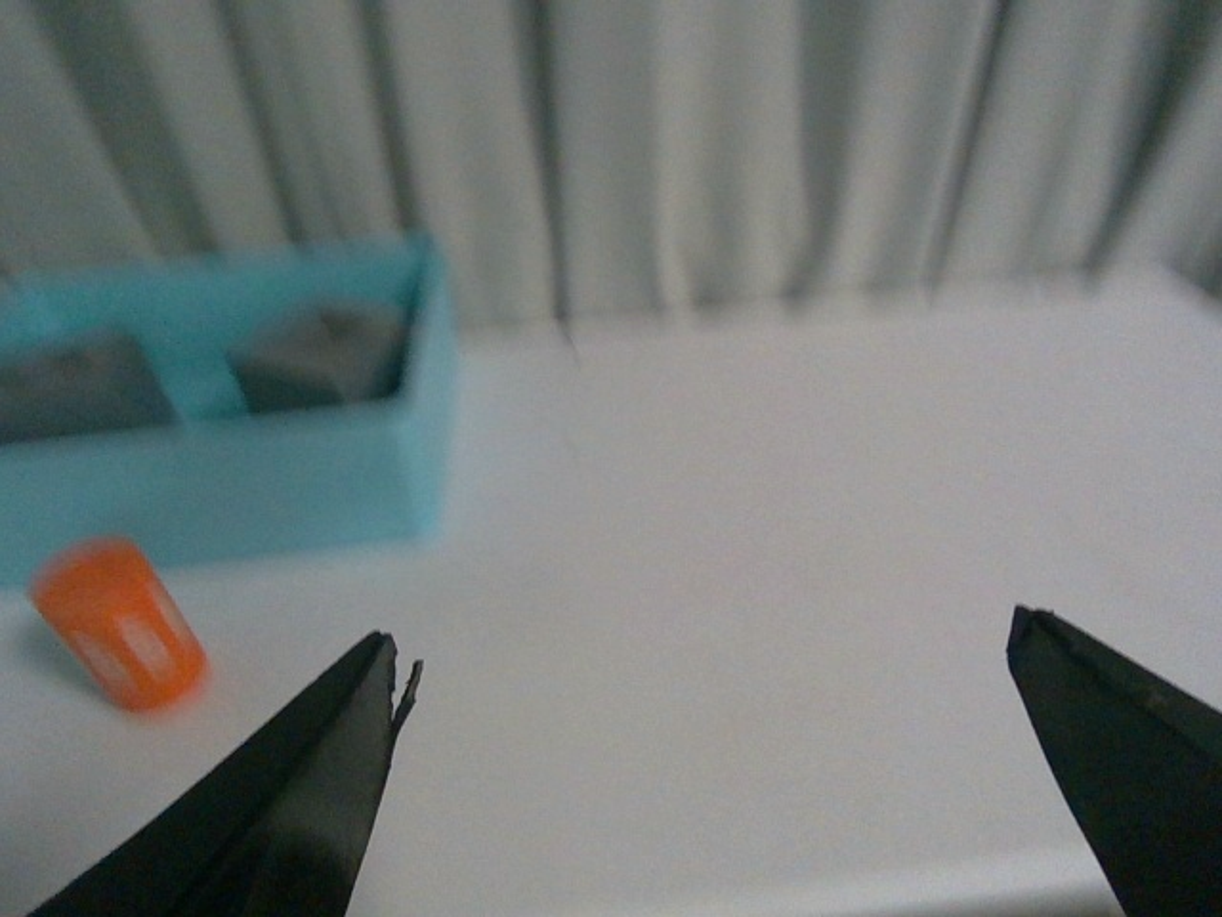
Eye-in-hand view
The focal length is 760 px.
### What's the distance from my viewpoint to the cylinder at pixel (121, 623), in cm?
I'd say 33.8 cm.

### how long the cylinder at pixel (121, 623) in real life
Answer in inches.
Around 3.6 in, longest side.

